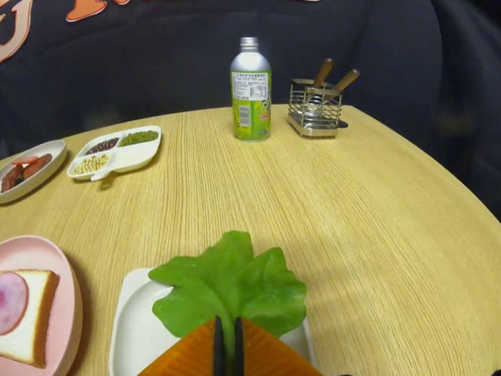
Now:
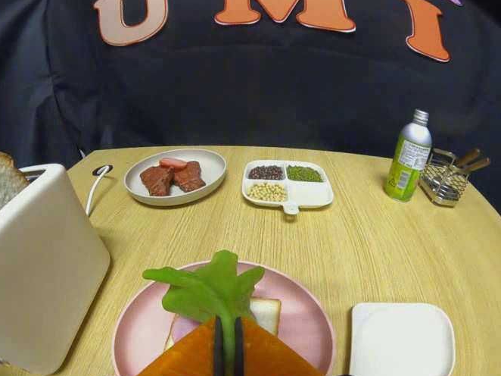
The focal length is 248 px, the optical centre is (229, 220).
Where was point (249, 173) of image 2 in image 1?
[86, 151]
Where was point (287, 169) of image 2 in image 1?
[124, 137]
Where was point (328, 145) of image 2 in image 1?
[194, 107]
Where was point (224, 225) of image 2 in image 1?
[47, 206]
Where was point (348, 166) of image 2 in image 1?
[203, 120]
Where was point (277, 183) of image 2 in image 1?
[104, 154]
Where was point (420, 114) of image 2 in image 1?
[247, 41]
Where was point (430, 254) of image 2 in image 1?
[279, 193]
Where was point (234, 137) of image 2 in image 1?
[99, 121]
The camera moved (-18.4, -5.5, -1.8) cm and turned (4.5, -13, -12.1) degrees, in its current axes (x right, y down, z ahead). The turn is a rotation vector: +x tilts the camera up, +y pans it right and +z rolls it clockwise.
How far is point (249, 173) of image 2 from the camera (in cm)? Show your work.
Same point in image 1: (86, 151)
Lens distortion: too large to triangulate
Depth by eye ≈ 49.2 cm
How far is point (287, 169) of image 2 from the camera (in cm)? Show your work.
Same point in image 1: (124, 137)
Lens distortion: too large to triangulate
Depth by eye ≈ 49.2 cm
